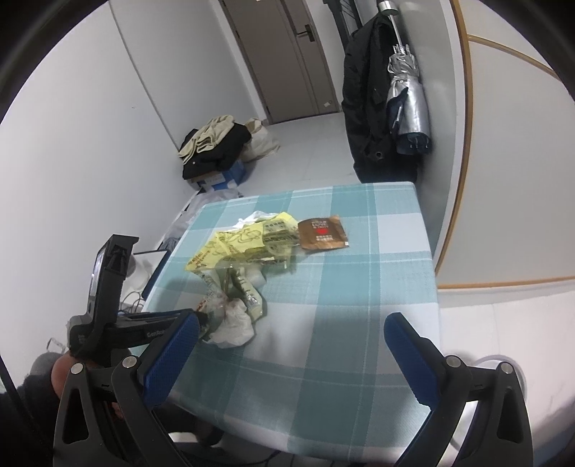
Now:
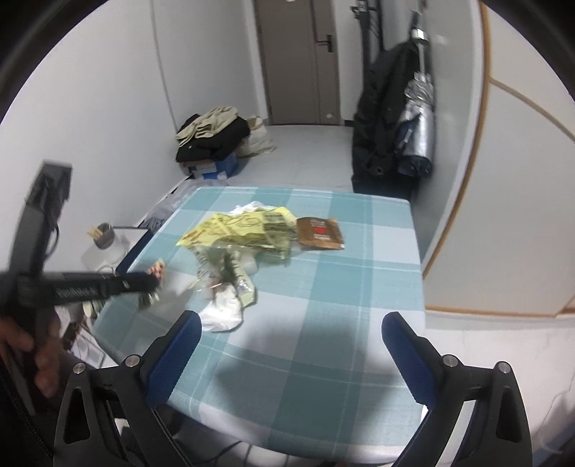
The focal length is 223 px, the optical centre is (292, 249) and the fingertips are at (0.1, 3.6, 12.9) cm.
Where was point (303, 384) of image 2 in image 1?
[317, 390]
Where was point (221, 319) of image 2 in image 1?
[234, 336]
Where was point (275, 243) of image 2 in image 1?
[276, 253]
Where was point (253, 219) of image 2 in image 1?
[253, 232]
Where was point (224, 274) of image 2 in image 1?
[232, 291]
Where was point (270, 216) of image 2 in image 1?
[271, 225]
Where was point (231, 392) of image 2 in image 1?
[251, 403]
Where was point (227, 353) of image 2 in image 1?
[244, 366]
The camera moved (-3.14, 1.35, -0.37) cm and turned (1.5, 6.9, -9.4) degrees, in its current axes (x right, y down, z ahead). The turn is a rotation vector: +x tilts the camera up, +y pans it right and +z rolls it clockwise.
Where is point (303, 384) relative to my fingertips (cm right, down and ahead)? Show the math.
Match in image 1: (317, 390)
Lens distortion: noticeable, but triangulation still works here
Corrected for the turn = (317, 390) rotated by (-1.5, -6.9, 9.4) degrees = (266, 398)
Disparity in x = 266 − 303 = -37 px
Pixels from centre = 266 − 292 = -26 px
Depth = (focal length × move right − pixels from centre × move ahead) ÷ disparity = (223 × (-3.14) − (-26) × (-0.37)) ÷ (-37) = (-700.22 − 9.62) ÷ (-37) = -709.84 ÷ (-37) = 19.2 cm
Right of the camera ≈ 1.1 cm
Down from the camera ≈ 13.5 cm
Offset = (right, down, depth) − fingertips = (1.1, 13.5, 19.2) − (0.1, 3.6, 12.9) = (1.0, 9.9, 6.3) cm
If I closed now, would that point be between the fingertips? no
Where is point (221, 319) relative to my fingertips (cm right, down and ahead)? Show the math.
Match in image 1: (234, 336)
Lens distortion: small
Corrected for the turn = (234, 336) rotated by (-1.5, -6.9, 9.4) degrees = (189, 333)
Disparity in x = 189 − 221 = -32 px
Pixels from centre = 189 − 292 = -103 px
Depth = (focal length × move right − pixels from centre × move ahead) ÷ disparity = (223 × (-3.14) − (-103) × (-0.37)) ÷ (-32) = (-700.22 − 38.11) ÷ (-32) = -738.33 ÷ (-32) = 23.1 cm
Right of the camera ≈ -8.0 cm
Down from the camera ≈ 7.9 cm
Offset = (right, down, depth) − fingertips = (-8.0, 7.9, 23.1) − (0.1, 3.6, 12.9) = (-8.1, 4.3, 10.2) cm
If I closed now, would that point be between the fingertips? no
